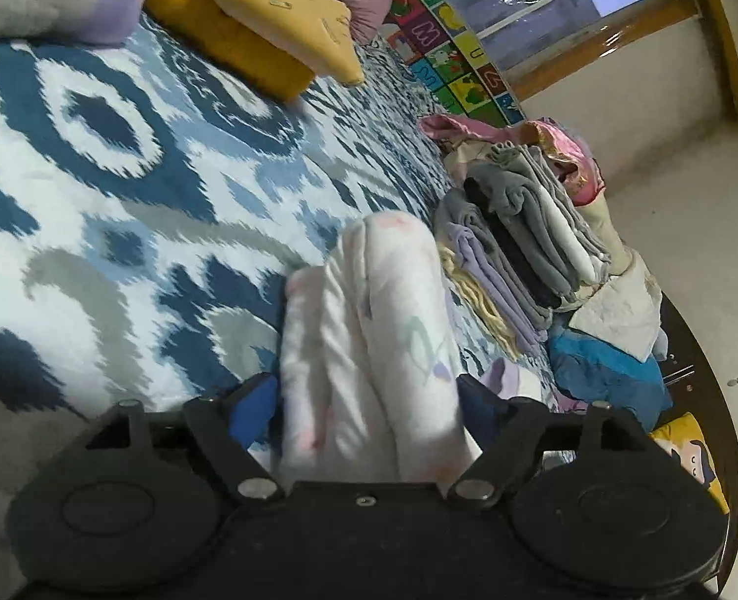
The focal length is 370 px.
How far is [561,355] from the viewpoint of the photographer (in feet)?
2.977

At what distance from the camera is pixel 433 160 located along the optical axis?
2.892ft

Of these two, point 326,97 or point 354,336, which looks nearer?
point 354,336

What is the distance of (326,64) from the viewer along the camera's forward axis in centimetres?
25.2

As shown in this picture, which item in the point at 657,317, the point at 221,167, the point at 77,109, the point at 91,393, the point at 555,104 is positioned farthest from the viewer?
the point at 555,104

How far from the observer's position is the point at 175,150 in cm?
15.9

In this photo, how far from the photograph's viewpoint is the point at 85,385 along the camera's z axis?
0.084m

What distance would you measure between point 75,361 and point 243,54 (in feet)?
0.876

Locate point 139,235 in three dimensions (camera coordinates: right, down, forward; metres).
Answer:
(-0.091, -0.025, 0.124)

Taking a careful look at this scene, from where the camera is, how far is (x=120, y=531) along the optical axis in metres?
0.041

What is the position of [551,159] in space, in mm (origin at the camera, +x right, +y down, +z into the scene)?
(433, -331, 754)

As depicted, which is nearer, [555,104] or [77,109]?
[77,109]

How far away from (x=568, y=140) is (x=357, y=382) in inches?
35.02

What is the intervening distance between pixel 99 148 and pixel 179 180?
0.045 metres

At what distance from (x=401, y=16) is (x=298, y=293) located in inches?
62.69

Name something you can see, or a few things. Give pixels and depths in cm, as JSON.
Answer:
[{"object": "alphabet mat", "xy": [453, 52], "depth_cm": 130.8}, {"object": "blue-and-white patterned bedspread", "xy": [118, 176], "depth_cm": 12.4}]

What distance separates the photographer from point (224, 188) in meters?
0.180

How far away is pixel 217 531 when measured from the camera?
48 millimetres
